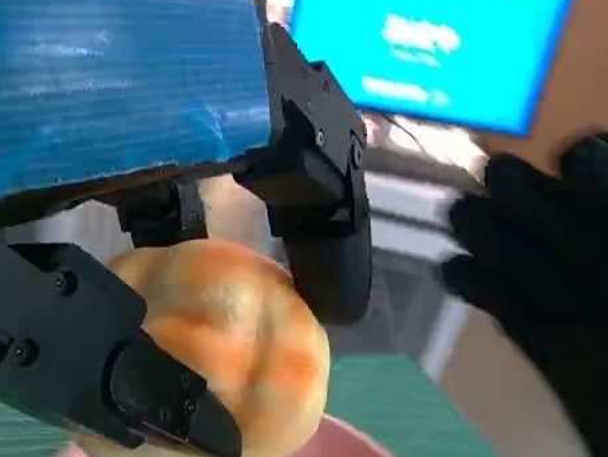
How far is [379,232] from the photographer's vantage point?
3.582 ft

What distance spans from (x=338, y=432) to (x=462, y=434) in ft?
0.707

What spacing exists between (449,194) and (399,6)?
405 mm

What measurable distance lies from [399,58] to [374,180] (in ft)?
0.917

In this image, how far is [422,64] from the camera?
1.147 metres

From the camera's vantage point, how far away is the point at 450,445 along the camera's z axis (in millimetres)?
454

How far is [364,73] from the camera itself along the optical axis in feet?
3.784

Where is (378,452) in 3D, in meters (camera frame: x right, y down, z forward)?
(0.042, 0.127, 0.296)

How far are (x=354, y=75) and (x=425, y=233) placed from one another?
373 mm

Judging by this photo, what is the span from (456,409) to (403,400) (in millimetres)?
54

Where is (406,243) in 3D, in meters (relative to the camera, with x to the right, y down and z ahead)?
(0.211, 0.031, 1.099)

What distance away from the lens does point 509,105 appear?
46.03 inches

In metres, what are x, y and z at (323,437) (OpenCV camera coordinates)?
(0.012, 0.124, 0.309)

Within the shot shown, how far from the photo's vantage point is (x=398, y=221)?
1089 millimetres

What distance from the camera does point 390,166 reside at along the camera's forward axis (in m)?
1.174

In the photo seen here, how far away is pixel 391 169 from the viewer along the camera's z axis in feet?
3.805

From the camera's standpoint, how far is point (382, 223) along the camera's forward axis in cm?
109.0
